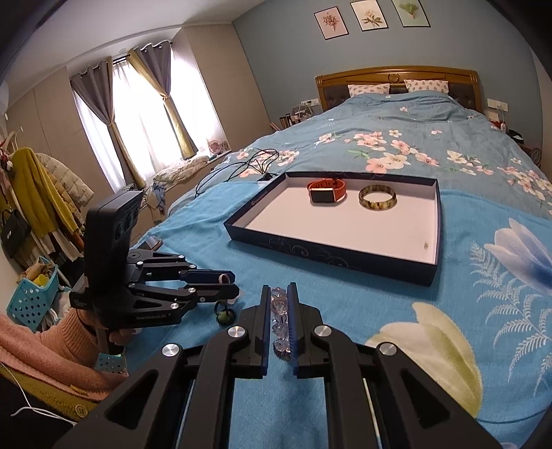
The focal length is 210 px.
What's the depth to the spot at pixel (375, 240)? Use centimeters. Round it. Just the number.
25
Please report the distance between the lens and the spot at pixel (222, 158). Use centimeters. Round it. Just the number.
241
Looking at this photo, what's the depth of the spot at pixel (107, 202)? Use centimeters. Round it. Just the number.
13
depth check: the spot at pixel (220, 124) vs the spot at pixel (322, 123), which is farther
spot at pixel (220, 124)
How far does the camera sit from the spot at pixel (170, 298)? Use centimeters. Round it. Just the number.
17
Depth estimate for the spot at pixel (431, 344), please. Use centimeters. Round it. Just the number.
13
How distant is the spot at pixel (107, 202) from the spot at pixel (431, 344)? Use centimeters. Round it. Just the number.
29
